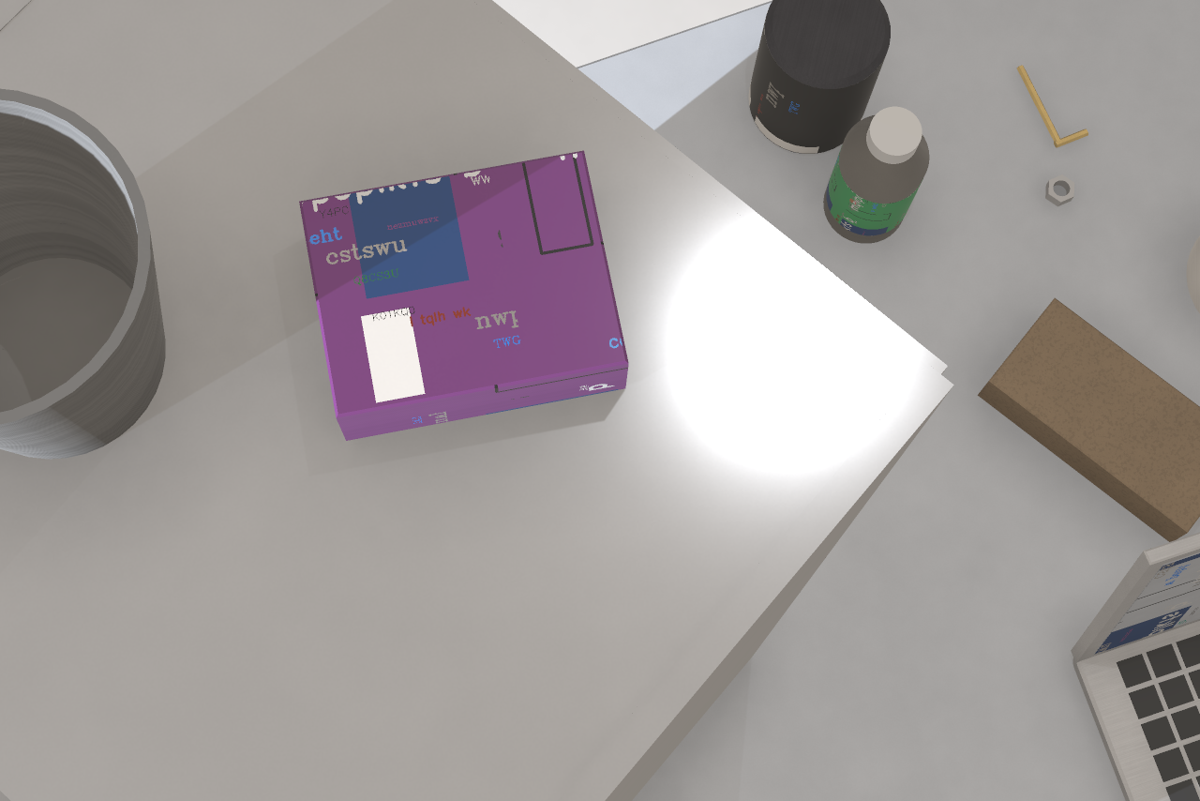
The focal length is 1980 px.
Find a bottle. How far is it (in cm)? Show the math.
Location: (877, 175)
Edge pixels: (838, 155), (915, 193)
Span in pixels = sqrt((915 - 838)^2 + (193 - 155)^2) = 86 px
Actual span ≈ 5.0 cm
Depth = focal length * actual span / span in pixels = 1980 * 5.0 / 86 = 115.1 cm
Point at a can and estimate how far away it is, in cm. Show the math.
Location: (817, 70)
Edge pixels: (757, 57), (874, 84)
Span in pixels = sqrt((874 - 757)^2 + (84 - 57)^2) = 120 px
Actual span ≈ 7.1 cm
Depth = focal length * actual span / span in pixels = 1980 * 7.1 / 120 = 117.2 cm
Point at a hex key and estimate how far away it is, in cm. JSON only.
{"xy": [1045, 115], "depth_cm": 126.0}
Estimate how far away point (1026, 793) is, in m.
1.156
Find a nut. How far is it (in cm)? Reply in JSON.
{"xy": [1065, 185], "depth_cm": 124.8}
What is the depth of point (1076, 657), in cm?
116.2
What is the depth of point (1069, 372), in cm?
118.5
